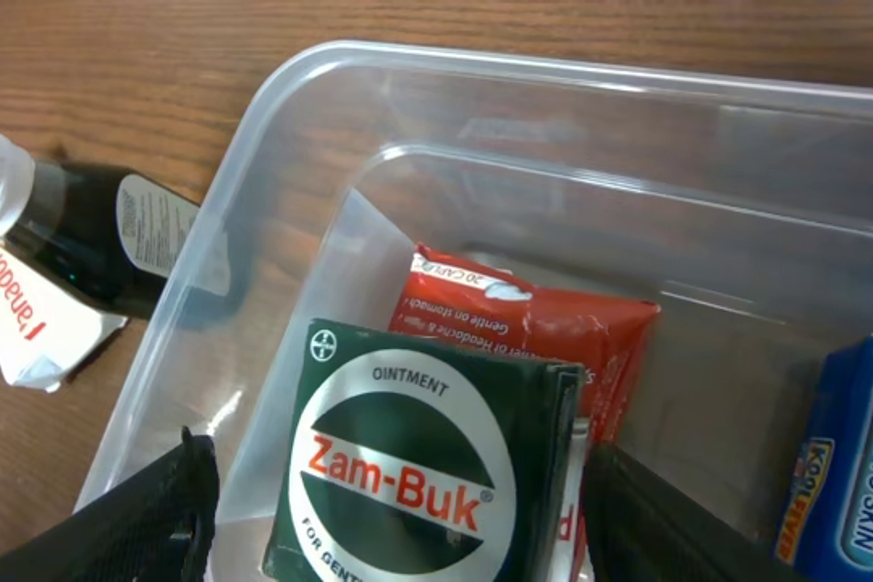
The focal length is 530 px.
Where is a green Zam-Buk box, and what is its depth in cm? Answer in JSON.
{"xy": [413, 461], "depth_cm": 10.3}
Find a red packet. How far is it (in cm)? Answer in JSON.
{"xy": [535, 330], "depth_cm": 12.8}
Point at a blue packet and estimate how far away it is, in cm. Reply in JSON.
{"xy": [865, 469], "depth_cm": 10.9}
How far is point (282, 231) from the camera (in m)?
0.119
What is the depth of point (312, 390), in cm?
11.5
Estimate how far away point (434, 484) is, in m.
0.101
